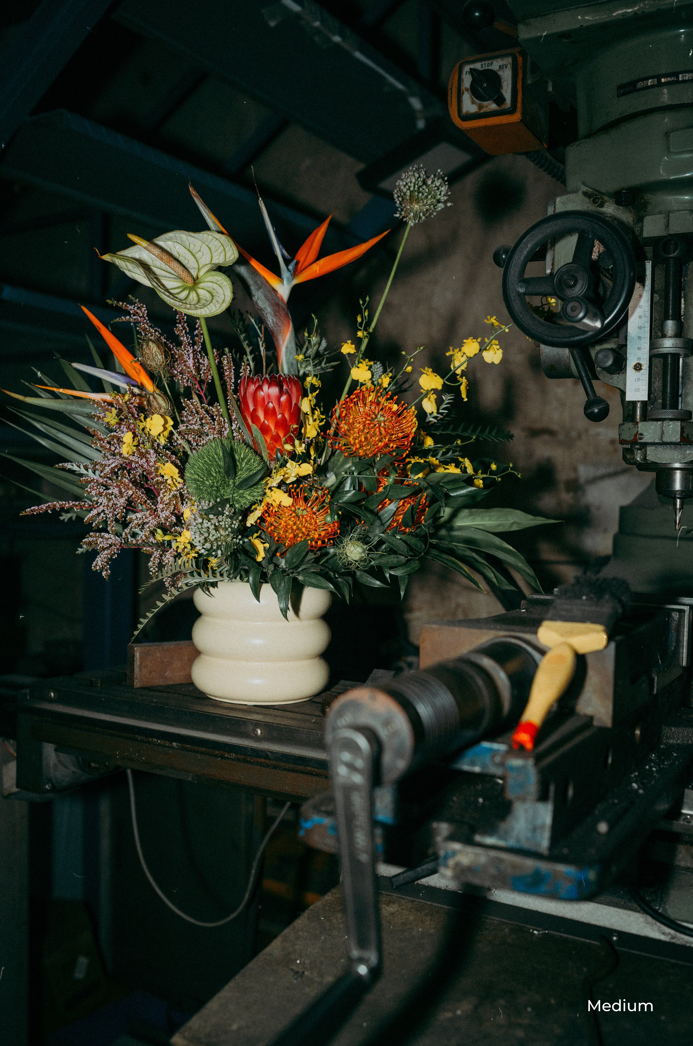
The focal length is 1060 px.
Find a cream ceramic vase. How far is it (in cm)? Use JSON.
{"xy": [260, 644], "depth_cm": 139.8}
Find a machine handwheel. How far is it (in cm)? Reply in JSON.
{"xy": [574, 280], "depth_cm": 123.8}
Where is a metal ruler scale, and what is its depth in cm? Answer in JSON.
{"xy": [640, 344], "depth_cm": 131.0}
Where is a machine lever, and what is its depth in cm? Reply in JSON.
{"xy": [594, 400], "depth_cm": 135.3}
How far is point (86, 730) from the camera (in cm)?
143.2
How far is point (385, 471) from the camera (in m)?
1.423
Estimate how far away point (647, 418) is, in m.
1.327
